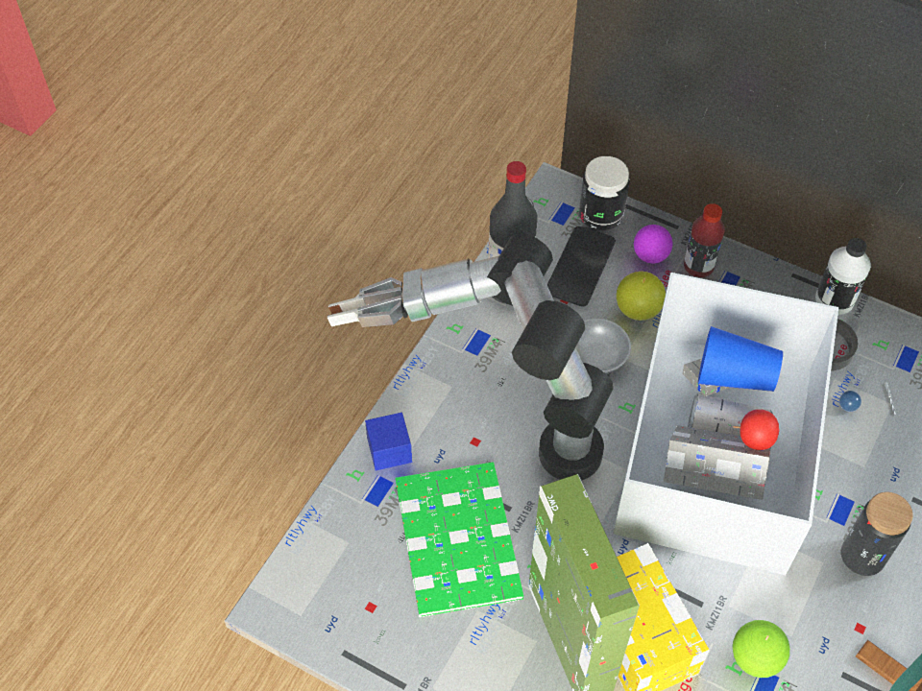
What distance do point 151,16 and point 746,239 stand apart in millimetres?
1916

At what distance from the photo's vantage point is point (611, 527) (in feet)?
6.373

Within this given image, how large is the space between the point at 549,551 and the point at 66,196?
1945 mm

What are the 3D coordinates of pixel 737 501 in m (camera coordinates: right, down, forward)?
(0.424, 0.239, 1.964)

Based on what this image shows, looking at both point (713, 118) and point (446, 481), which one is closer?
point (446, 481)

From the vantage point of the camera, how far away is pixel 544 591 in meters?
1.793

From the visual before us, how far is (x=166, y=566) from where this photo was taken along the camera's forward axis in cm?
261.0

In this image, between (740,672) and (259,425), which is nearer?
(740,672)

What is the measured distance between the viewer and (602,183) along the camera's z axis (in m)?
2.174

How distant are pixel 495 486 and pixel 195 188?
1526 millimetres

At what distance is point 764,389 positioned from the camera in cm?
194.7

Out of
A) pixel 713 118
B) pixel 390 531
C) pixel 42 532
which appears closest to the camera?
pixel 390 531

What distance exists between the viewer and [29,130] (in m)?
3.252

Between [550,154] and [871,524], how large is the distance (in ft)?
5.459

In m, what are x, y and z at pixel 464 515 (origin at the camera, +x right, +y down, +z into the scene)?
(0.005, 0.258, 1.940)

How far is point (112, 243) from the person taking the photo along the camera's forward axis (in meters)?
3.078

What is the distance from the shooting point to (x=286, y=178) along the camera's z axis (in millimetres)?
3195
